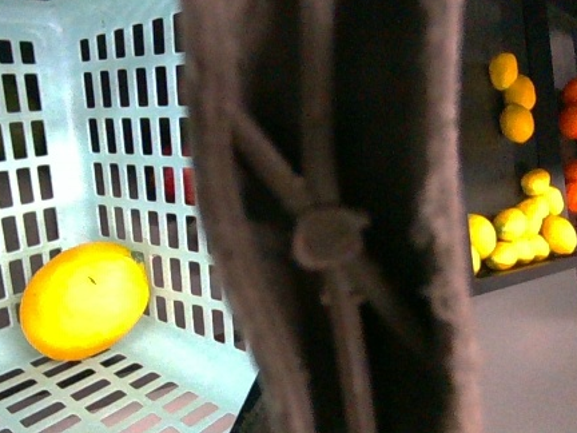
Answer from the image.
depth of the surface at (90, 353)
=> 12.1 in
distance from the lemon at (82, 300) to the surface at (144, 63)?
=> 5.4 in
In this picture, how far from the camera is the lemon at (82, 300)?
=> 11.6 in
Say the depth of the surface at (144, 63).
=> 11.2 in
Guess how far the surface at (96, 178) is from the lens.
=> 13.0 in
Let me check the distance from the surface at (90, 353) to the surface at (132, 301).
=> 1.6 in
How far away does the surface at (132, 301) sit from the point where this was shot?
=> 12.5 in
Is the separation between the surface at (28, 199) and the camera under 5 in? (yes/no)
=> No
